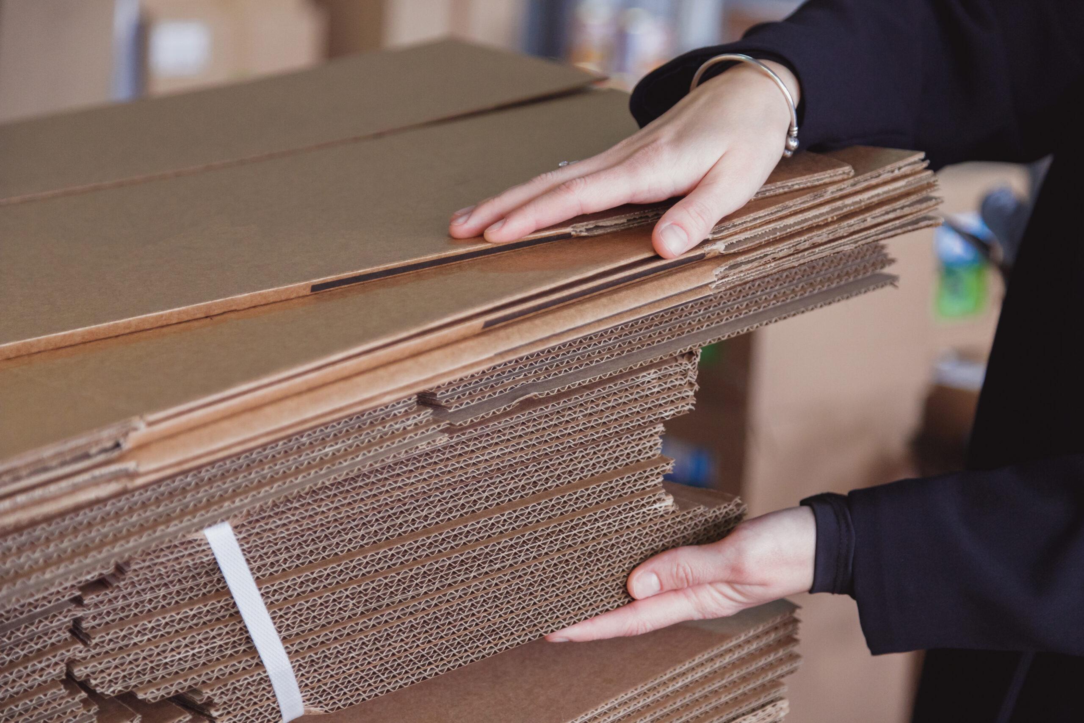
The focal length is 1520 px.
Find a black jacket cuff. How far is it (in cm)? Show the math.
Pixel: (833, 544)
Opposite edges: (828, 492), (837, 594)
Span in the image = sqrt((837 - 828)^2 + (594 - 492)^2) = 102 px
True span ≈ 5.1 cm
Depth = focal length * true span / span in the image = 1520 * 5.1 / 102 = 76.0 cm
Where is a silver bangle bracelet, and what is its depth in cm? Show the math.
Pixel: (771, 75)
Opposite edges: (715, 55), (797, 126)
Span in the image = sqrt((797 - 715)^2 + (126 - 55)^2) = 108 px
True span ≈ 5.6 cm
Depth = focal length * true span / span in the image = 1520 * 5.6 / 108 = 78.8 cm
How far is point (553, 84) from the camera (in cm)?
100.7
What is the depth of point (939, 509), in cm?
75.0
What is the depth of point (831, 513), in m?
0.755
